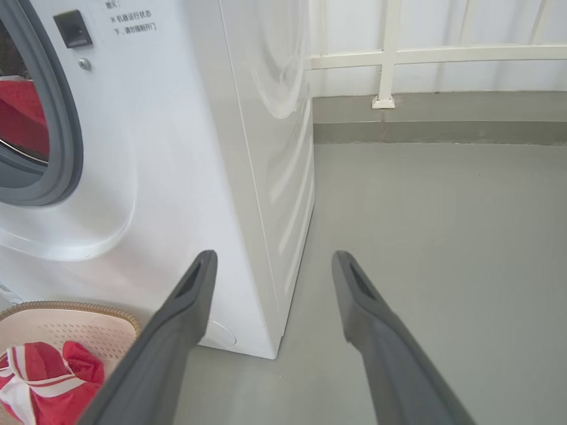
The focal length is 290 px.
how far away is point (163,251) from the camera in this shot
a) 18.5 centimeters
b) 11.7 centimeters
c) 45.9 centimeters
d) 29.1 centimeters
d

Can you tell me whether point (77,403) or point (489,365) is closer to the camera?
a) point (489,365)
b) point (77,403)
b

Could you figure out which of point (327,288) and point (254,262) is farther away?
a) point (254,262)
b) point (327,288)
b

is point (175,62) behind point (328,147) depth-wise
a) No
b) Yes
a

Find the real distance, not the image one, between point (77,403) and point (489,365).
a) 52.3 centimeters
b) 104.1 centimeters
a

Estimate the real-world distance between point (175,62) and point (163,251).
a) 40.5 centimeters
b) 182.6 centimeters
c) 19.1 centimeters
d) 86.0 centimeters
c

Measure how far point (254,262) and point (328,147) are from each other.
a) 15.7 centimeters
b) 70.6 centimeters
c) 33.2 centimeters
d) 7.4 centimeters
b

